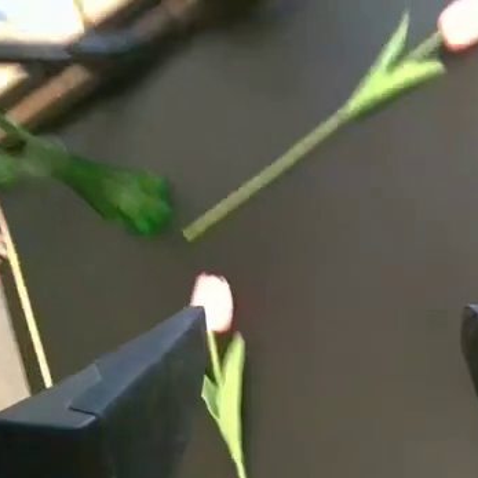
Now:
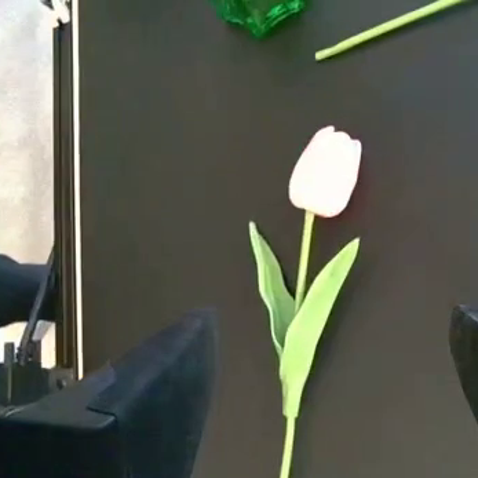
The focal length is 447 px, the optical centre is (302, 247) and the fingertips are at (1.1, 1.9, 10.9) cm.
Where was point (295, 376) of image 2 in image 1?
[232, 428]
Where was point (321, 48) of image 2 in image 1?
[186, 227]
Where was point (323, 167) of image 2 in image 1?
[208, 297]
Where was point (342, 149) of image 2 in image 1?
[217, 287]
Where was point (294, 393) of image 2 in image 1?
[234, 441]
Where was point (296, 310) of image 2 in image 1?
[221, 390]
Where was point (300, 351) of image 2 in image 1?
[230, 413]
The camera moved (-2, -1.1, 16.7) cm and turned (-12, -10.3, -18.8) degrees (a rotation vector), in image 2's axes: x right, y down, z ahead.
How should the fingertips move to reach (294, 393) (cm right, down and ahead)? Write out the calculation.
Same point in image 1: (234, 441)
Lens distortion: small
Without the rotation = (234, 441) rotated by (12, 10.3, 18.8) degrees = (276, 320)
Parallax in y = 320 - 393 = -73 px
Pixels from centre = 320 - 247 = 73 px
Depth = (focal length × move down - pixels from centre × move ahead) / parallax = (447 × (-1.1) - 73 × 16.7) / (-73) = (-491.7 - 1219.1) / (-73) = -1710.8 / (-73) = 23.4 cm
Right of the camera = (x - centre x) × depth / focal length = (294 - 302) × 23.4 / 447 = -0.4 cm
Down from the camera = (y - centre y) × depth / focal length = (393 - 247) × 23.4 / 447 = 7.6 cm
Offset = (right, down, depth) - fingertips = (-0.4, 7.6, 23.4) - (1.1, 1.9, 10.9) = (-1.5, 5.7, 12.5) cm
Would closing now pinch that exact spot? no
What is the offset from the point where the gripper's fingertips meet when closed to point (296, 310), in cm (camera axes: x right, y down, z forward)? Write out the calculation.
Same point in image 1: (221, 390)
Lens distortion: small
Without the rotation = (221, 390) rotated by (12, 10.3, 18.8) degrees = (278, 273)
Parallax in y = 273 - 310 = -37 px
Pixels from centre = 273 - 247 = 26 px
Depth = (focal length × move down - pixels from centre × move ahead) / parallax = (447 × (-1.1) - 26 × 16.7) / (-37) = (-491.7 - 434.2) / (-37) = -925.9 / (-37) = 25.0 cm
Right of the camera = (x - centre x) × depth / focal length = (296 - 302) × 25.0 / 447 = -0.3 cm
Down from the camera = (y - centre y) × depth / focal length = (310 - 247) × 25.0 / 447 = 3.5 cm
Offset = (right, down, depth) - fingertips = (-0.3, 3.5, 25.0) - (1.1, 1.9, 10.9) = (-1.4, 1.6, 14.1) cm
Would closing now pinch that exact spot? no
